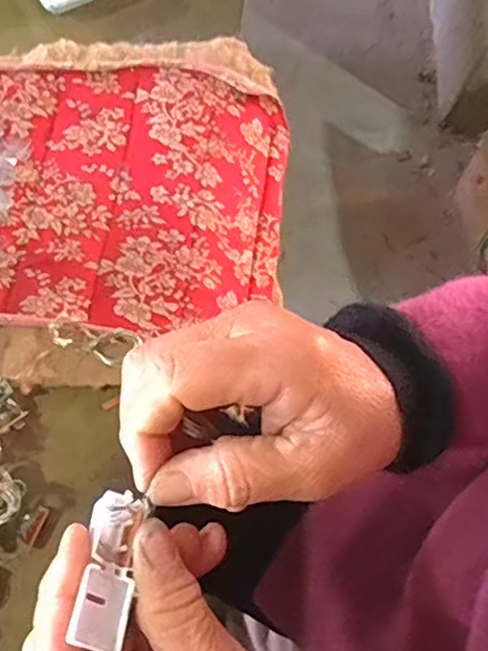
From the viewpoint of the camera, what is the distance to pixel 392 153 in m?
1.320

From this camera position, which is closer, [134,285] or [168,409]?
[168,409]

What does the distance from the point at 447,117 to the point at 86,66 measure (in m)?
1.078

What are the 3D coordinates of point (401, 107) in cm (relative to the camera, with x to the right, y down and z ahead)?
(31.2, -43.6, 137.5)

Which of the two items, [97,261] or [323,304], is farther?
[323,304]

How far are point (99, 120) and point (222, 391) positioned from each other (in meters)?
0.256

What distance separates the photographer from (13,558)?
1.011 ft

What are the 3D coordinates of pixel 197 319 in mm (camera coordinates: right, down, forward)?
(-28, -3, 368)

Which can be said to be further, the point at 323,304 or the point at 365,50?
the point at 365,50

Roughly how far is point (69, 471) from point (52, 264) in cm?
12.1

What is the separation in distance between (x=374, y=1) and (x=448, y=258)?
65.3 centimetres

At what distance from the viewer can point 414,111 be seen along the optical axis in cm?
137.3

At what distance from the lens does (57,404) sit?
1.124 ft

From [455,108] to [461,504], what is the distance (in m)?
1.107

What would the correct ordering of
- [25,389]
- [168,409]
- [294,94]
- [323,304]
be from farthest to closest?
[294,94], [323,304], [25,389], [168,409]

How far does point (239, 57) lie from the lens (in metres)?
0.440

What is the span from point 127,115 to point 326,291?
0.833m

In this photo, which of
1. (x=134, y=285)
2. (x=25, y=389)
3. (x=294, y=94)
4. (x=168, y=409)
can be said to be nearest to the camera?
(x=168, y=409)

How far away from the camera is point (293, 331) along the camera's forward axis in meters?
0.235

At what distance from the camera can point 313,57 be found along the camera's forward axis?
1.386m

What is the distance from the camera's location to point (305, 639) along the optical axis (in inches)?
17.33

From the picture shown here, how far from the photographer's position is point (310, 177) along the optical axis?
4.206ft

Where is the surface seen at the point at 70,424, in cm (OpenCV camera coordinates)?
(-9.6, 5.5, 33.9)
